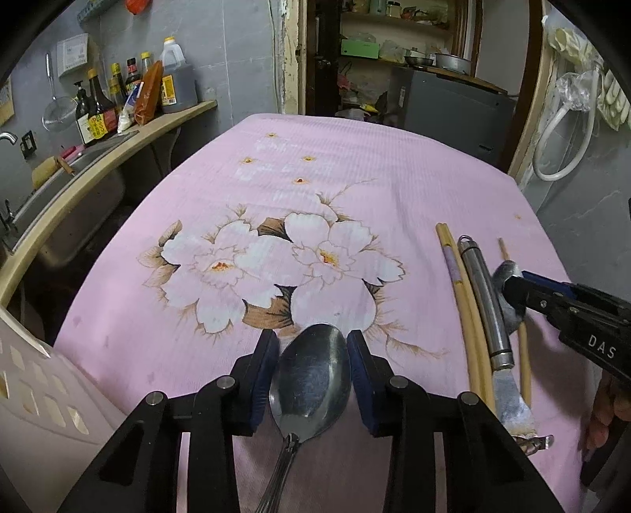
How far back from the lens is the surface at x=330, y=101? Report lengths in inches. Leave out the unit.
43.4
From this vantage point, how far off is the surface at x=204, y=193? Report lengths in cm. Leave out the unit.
20.7
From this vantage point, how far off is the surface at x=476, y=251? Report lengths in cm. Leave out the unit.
15.3
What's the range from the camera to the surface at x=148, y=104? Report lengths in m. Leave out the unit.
0.421
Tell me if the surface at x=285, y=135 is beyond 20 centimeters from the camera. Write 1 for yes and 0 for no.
1
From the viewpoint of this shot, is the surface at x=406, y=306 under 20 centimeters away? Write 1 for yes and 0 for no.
1
